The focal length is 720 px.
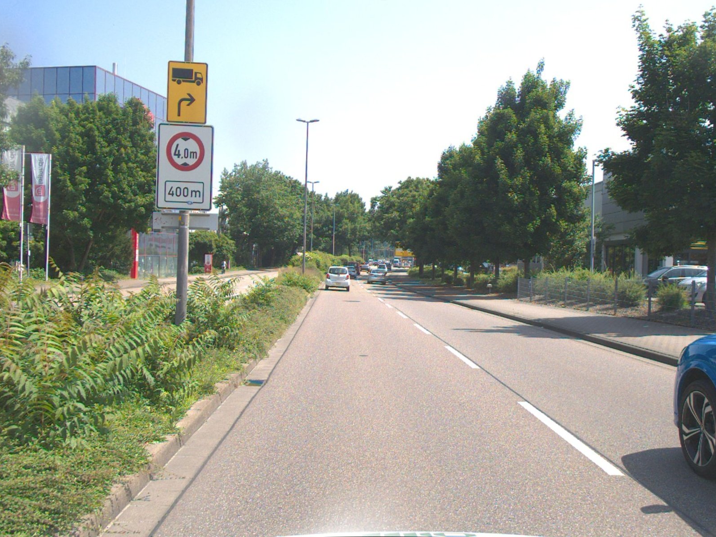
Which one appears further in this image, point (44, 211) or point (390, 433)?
point (44, 211)

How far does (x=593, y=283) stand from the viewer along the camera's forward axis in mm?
27699

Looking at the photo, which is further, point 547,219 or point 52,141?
point 52,141

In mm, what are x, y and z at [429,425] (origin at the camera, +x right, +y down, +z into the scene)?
(710, 1482, 7131)

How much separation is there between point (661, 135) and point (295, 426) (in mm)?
15447

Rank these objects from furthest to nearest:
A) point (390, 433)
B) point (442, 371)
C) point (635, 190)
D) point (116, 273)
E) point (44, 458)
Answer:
point (116, 273) → point (635, 190) → point (442, 371) → point (390, 433) → point (44, 458)

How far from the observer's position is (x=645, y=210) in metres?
19.9

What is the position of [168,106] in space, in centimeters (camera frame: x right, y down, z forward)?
(-277, -226, 1063)

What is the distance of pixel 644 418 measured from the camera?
753cm

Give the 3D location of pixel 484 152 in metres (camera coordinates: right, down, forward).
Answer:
(6.86, -5.96, 38.77)

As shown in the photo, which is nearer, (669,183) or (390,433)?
(390,433)

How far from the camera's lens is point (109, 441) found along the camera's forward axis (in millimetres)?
4900

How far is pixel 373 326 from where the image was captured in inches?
748

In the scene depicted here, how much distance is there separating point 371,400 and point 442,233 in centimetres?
3834

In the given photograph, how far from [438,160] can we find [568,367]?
45.6m

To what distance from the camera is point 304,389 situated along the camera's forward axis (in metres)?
9.17

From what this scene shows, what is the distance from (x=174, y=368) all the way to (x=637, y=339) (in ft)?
37.1

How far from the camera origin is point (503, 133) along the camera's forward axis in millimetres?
38467

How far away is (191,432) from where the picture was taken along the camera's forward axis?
648 cm

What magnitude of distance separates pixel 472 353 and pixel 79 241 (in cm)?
4513

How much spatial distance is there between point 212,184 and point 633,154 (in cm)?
1349

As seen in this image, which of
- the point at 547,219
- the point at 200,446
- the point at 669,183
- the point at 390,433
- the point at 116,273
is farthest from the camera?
the point at 116,273

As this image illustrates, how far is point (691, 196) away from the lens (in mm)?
18477
